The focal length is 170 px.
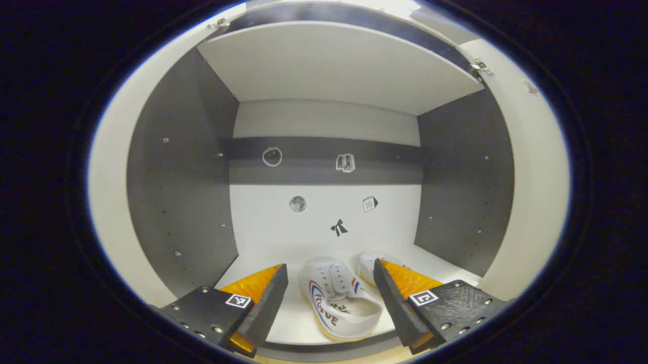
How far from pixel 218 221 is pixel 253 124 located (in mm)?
275

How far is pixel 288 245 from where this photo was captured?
402mm

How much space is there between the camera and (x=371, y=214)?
1.408 ft

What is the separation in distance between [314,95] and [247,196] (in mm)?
330

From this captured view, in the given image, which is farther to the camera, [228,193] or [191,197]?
[228,193]

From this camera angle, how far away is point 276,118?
359mm

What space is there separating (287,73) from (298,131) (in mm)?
167

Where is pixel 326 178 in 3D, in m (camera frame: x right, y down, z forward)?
(0.007, -0.019, 0.396)

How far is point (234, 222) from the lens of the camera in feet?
1.221

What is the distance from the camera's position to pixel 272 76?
23.9 centimetres

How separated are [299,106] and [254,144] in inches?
6.20

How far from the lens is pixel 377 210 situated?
1.414 ft

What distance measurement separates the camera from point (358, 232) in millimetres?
429

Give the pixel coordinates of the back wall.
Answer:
(324, 212)

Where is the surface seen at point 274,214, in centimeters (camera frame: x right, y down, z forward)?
(-12.5, 8.3, 38.7)

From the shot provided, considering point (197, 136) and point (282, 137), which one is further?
point (282, 137)

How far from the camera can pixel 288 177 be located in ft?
1.250
